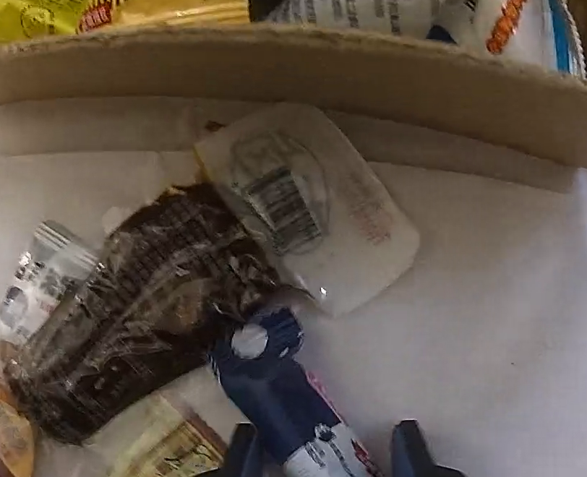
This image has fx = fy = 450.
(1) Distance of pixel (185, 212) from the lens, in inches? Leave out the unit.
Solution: 4.8
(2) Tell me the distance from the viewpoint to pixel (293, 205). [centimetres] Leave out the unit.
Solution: 12.5
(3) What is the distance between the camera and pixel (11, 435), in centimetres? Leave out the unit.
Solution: 11.2
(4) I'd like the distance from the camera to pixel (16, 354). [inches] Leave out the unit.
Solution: 4.5
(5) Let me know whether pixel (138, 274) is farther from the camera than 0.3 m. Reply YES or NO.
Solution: NO
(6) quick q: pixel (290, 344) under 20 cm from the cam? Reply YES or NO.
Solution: YES
